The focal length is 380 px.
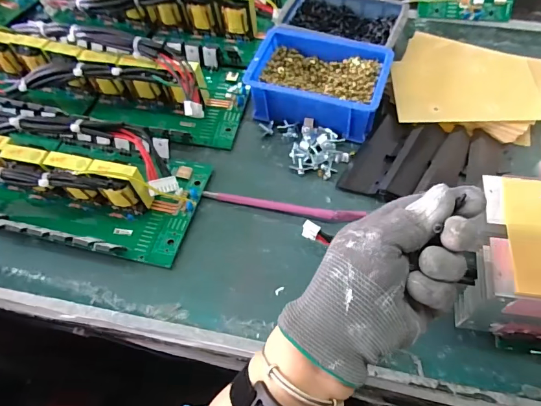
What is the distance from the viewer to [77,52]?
472 mm

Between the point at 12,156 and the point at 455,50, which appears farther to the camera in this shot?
the point at 455,50

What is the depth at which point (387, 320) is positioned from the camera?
0.221m

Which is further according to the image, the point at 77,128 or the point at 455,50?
the point at 455,50

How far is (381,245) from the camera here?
22.0 centimetres

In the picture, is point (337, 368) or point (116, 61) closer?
point (337, 368)

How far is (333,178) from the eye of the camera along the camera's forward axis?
16.36 inches

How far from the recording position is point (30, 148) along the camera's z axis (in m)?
0.397

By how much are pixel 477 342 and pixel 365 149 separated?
0.742 ft

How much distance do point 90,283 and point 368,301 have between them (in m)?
0.284

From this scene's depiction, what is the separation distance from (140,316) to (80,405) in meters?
0.569

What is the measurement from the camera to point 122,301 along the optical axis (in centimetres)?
36.1

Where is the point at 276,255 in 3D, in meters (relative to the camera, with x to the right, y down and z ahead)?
(0.007, 0.053, 0.374)

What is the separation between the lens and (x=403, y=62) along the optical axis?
0.468 meters

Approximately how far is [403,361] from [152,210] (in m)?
0.285

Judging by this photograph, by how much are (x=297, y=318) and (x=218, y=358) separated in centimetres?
14.4

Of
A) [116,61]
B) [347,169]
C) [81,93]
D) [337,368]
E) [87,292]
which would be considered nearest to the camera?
[337,368]

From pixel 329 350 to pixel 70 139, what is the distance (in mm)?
388

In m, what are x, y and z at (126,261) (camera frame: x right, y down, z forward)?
(-0.139, 0.058, 0.382)

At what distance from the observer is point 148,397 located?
35.08 inches

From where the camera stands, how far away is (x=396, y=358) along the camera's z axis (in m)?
0.304

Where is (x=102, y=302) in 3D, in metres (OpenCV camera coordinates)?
(-0.156, 0.094, 0.363)

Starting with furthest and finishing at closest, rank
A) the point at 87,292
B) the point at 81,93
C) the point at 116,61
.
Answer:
1. the point at 81,93
2. the point at 116,61
3. the point at 87,292
